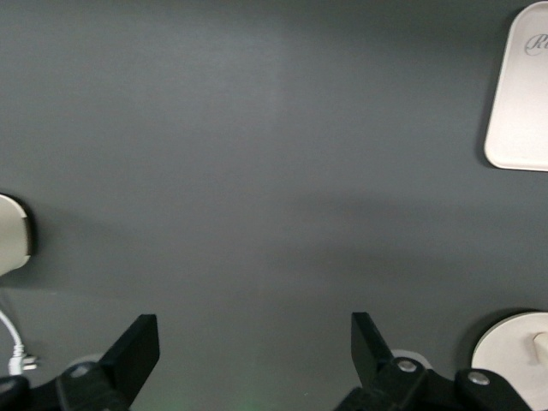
Need the farther of the tray at (521,94) and the surface at (26,316) from the camera. Answer: surface at (26,316)
Give the depth of the plate at (505,360) relative to the camera. Give it in centimetres. Answer: 58.0
Say the depth of the surface at (33,232). Give it in centimetres. Answer: 57.7
How much distance separates the camera from the surface at (288,32) in centimetres? Answer: 46.9
